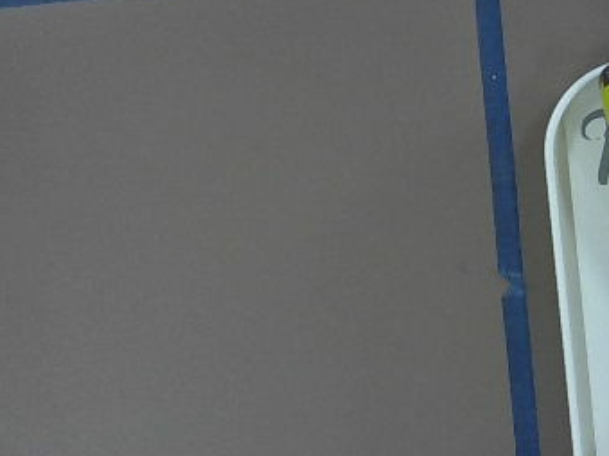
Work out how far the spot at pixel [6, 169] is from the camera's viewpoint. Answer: approximately 14 inches
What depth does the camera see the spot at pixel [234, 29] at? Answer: approximately 13 inches
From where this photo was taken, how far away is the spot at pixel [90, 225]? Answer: approximately 14 inches
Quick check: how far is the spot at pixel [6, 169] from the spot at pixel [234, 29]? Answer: approximately 4 inches
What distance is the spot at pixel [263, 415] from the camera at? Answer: approximately 14 inches
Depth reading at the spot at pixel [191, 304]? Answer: approximately 14 inches
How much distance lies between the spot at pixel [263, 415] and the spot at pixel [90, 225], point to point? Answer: approximately 4 inches
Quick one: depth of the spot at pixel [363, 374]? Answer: approximately 14 inches
